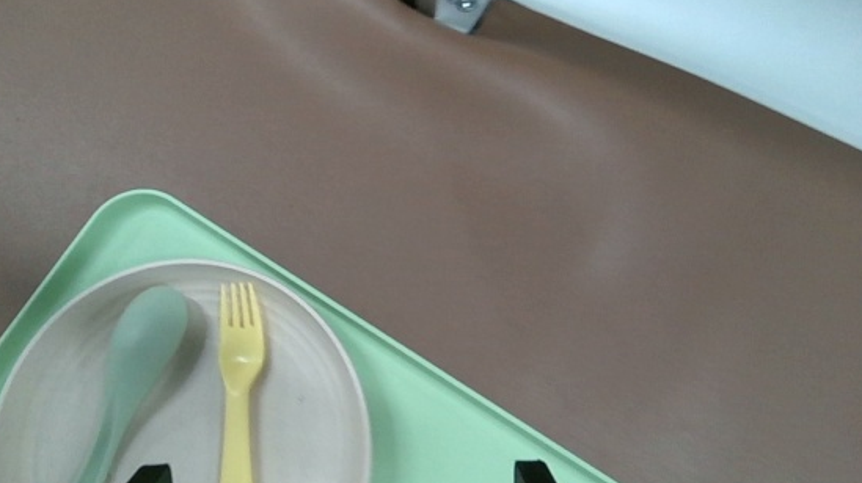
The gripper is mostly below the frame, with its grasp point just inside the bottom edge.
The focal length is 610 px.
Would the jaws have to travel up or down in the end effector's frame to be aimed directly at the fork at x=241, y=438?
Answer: down
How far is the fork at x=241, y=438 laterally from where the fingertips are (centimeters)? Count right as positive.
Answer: -6
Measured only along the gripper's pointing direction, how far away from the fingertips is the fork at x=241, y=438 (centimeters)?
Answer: 15
